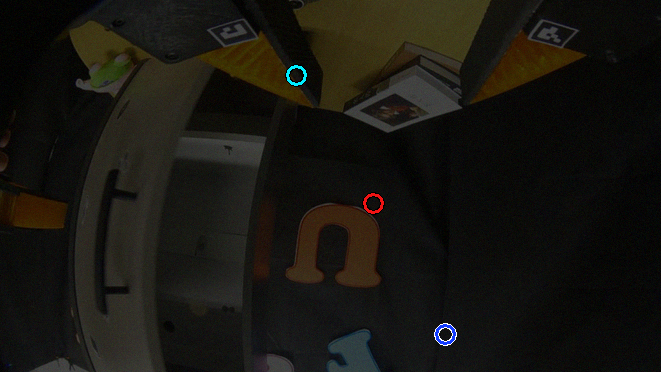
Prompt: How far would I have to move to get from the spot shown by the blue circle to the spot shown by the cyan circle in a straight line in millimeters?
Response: 974 mm

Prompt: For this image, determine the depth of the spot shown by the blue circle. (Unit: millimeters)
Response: 761 mm

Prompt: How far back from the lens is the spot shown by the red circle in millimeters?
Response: 883 mm

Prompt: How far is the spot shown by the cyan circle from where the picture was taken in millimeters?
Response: 125 mm

